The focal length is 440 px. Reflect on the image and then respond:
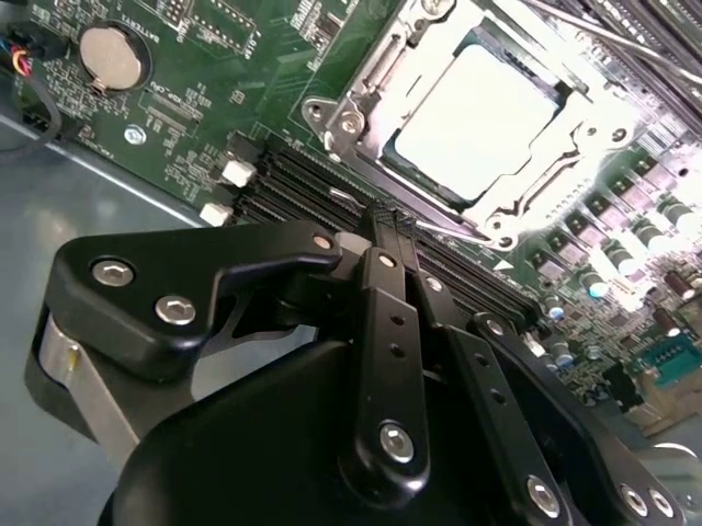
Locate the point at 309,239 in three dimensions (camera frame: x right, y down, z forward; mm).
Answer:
(-10, -5, 112)

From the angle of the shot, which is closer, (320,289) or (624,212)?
(320,289)

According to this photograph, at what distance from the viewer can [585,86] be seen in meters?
0.14

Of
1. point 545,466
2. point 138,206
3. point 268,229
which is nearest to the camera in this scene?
point 545,466

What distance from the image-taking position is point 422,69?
0.458ft

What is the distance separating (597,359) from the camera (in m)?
0.22

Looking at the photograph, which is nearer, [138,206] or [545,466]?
[545,466]

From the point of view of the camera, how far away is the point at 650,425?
20.5cm

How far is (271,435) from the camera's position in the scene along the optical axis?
0.06 metres

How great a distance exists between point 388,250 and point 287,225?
35 mm

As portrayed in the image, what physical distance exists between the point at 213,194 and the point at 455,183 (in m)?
0.09

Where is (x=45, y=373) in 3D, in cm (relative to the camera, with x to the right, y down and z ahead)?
(-5.5, 2.0, 7.8)

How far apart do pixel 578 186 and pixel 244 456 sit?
158 mm

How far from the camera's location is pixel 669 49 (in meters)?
0.14

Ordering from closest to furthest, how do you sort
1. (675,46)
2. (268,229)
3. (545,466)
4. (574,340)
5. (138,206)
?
(545,466), (268,229), (675,46), (138,206), (574,340)

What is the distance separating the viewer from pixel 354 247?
0.13 metres

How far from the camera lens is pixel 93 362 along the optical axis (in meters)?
0.07

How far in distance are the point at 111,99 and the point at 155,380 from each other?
0.421 feet

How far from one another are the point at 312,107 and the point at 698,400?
0.21 meters

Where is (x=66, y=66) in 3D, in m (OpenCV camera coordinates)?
(-0.100, -0.069, 0.152)

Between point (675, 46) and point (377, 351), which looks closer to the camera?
point (377, 351)

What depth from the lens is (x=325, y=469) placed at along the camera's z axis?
62 mm
